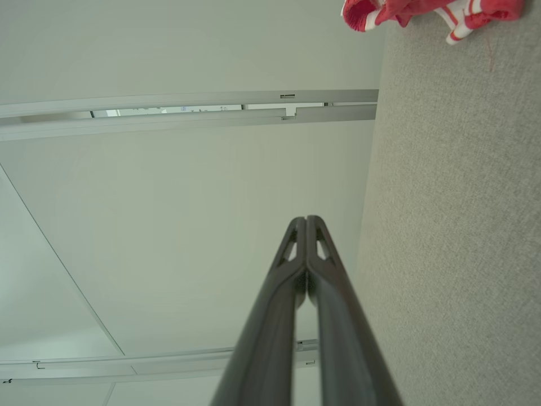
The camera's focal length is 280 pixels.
The point at (x=1, y=333) farther than the point at (x=434, y=214) by?
About 33.9 inches

Give me the depth of the point at (x=459, y=194).
About 7.6 inches

From this vantage point, how far off is the point at (x=478, y=378)?
About 7.3 inches

Measure how much further back the point at (x=261, y=150) is relative to the point at (x=536, y=27).
About 23.5 inches

Quick one: depth of the point at (x=7, y=316)?
About 40.5 inches

What's the as-the-crow-flies distance from the point at (x=434, y=214) to the point at (x=536, y=27)?
About 5.7 inches

